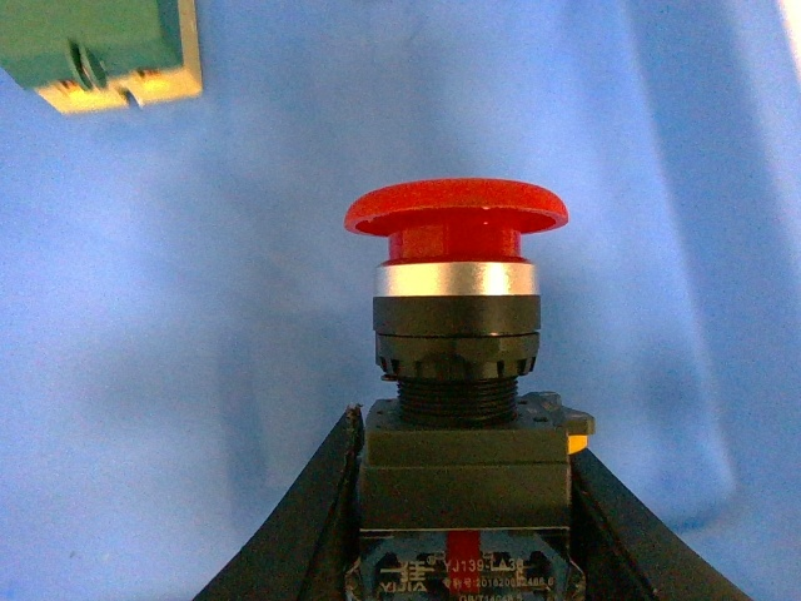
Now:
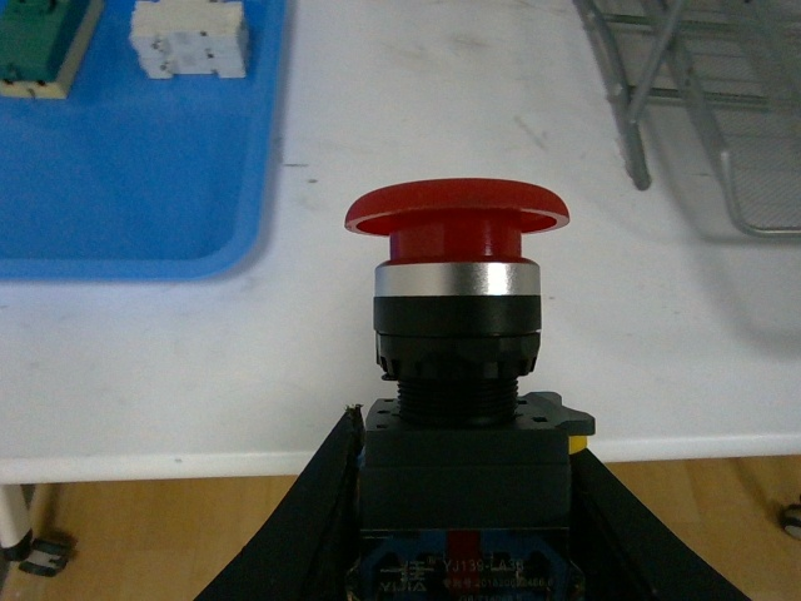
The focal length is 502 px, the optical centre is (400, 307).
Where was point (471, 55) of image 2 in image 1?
out of view
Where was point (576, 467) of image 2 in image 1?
on the gripper
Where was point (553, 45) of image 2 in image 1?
out of view
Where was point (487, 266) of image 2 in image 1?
moved
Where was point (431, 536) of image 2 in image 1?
moved
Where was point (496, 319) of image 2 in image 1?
moved
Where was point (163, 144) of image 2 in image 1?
out of view
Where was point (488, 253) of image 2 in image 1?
moved
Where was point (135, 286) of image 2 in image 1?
out of view
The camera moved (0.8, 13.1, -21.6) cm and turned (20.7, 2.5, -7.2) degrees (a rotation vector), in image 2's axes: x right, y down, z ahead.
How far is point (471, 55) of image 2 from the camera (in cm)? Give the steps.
Same point in image 1: out of view, so can't triangulate
Depth ≈ 43.2 cm
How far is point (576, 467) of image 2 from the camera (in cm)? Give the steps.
Same point in image 1: it moves with the camera, so can't triangulate
Depth ≈ 8.1 cm
